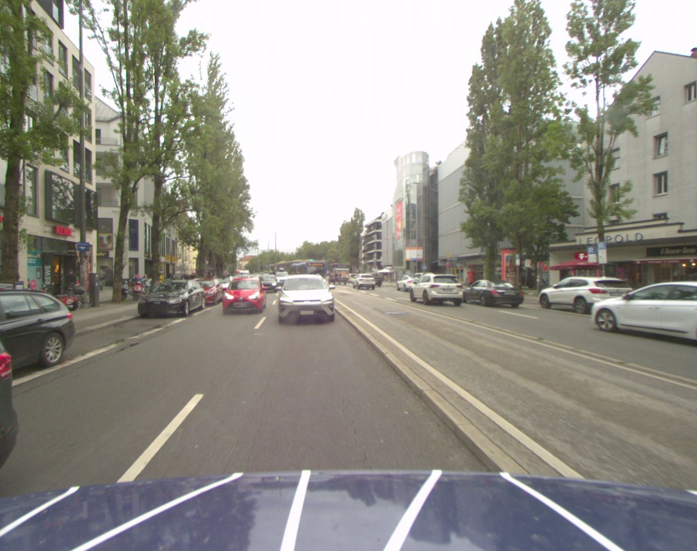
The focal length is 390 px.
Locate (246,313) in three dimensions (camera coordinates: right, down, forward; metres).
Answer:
(-4.17, 1.52, 14.97)

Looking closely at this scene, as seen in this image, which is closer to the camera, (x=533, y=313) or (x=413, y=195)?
(x=533, y=313)

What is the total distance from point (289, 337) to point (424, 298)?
12.0m

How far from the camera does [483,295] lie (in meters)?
20.8

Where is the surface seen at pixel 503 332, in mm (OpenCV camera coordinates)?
(4271, 1616, 11476)

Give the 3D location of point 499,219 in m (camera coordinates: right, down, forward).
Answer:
(11.69, -4.43, 32.35)

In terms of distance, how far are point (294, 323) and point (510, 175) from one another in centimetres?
2713

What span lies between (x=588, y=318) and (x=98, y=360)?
17146 mm

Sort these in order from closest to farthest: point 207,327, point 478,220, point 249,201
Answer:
point 207,327 → point 478,220 → point 249,201

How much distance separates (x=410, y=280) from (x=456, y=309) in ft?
59.1

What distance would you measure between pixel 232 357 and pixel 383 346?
322 cm

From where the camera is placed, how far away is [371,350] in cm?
812

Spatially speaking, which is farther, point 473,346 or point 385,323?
point 385,323

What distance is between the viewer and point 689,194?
33.1 m

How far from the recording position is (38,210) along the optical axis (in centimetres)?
2236

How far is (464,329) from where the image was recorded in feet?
35.8

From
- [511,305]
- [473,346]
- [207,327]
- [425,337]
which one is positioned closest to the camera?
[473,346]

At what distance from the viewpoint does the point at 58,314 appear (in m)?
6.83

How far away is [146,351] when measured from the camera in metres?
8.34

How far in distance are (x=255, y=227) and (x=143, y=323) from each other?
6438 cm

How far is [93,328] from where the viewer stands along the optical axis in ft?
37.8

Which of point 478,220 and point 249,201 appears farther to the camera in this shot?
point 249,201

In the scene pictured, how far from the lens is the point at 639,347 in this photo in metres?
9.84
